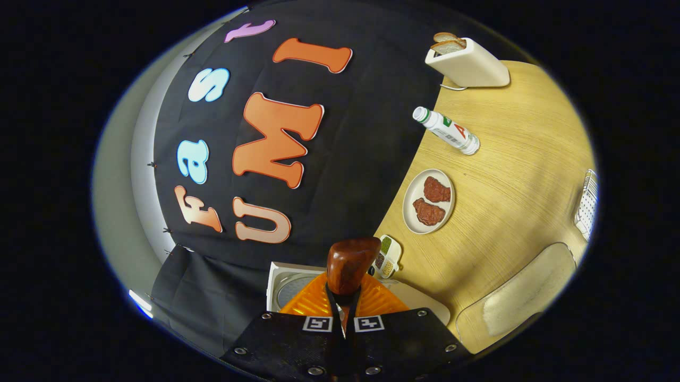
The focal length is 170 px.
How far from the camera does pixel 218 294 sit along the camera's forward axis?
2.108ft

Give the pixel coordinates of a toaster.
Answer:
[470, 66]

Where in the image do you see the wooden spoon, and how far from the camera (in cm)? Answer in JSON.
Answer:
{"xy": [348, 265], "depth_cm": 8.5}

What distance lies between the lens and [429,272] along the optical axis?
377 millimetres

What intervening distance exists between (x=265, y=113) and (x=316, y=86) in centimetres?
21.4

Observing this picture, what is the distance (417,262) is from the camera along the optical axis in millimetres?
442

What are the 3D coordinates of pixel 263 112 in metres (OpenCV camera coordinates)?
(-0.284, -0.341, 0.503)

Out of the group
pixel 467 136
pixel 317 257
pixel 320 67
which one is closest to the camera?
pixel 467 136

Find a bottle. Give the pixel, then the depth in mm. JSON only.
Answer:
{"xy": [446, 130], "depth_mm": 279}

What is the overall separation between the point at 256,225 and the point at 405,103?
3.037 ft

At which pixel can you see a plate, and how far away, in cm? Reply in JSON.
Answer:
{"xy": [428, 201], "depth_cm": 46.3}

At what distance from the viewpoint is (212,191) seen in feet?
2.12

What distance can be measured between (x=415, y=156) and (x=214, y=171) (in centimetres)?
85.0

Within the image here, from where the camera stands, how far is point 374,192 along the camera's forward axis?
0.73m

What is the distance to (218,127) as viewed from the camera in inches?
19.98

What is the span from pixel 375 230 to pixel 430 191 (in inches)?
17.67

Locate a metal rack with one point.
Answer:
(586, 204)

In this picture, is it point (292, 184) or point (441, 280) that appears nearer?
point (441, 280)

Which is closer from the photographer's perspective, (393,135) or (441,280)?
(441,280)

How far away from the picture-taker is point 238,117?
1.649 ft

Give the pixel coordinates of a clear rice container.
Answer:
[518, 297]

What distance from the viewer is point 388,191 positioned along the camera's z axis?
725mm

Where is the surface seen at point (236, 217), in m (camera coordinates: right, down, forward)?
(-0.529, 0.132, 0.735)
